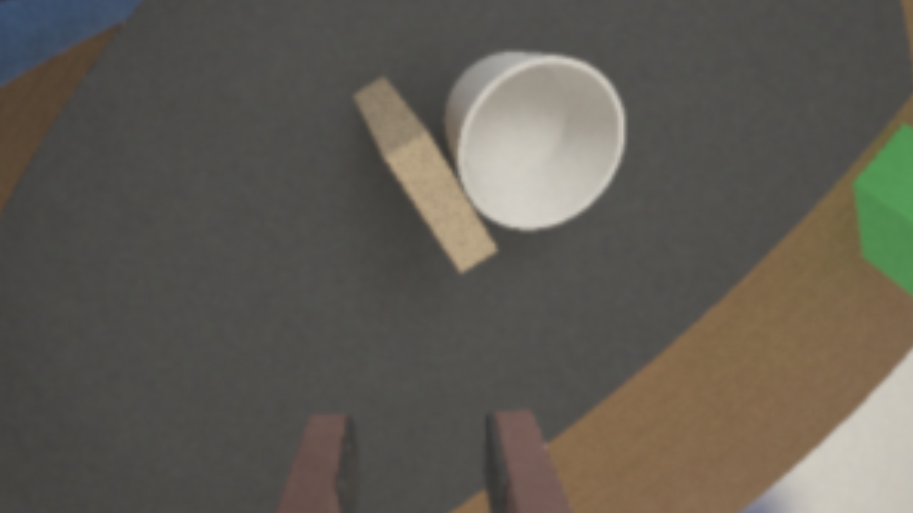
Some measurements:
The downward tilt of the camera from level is 54 degrees.
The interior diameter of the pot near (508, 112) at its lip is 12.8 cm.
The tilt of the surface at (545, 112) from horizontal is 0 degrees.
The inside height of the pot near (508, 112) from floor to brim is 6.9 cm.
